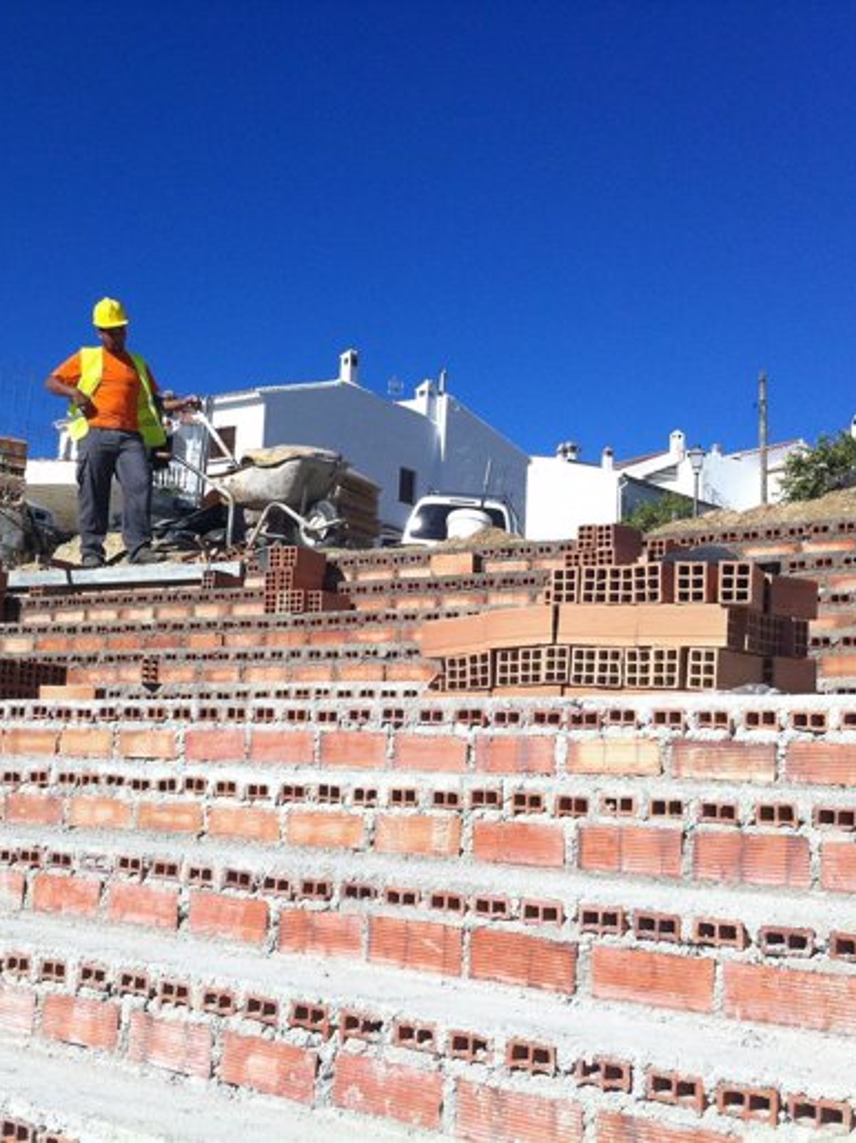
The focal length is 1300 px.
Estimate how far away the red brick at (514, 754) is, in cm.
334.0
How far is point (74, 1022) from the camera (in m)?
3.105
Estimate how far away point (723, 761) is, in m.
3.029
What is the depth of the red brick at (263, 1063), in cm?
273.0
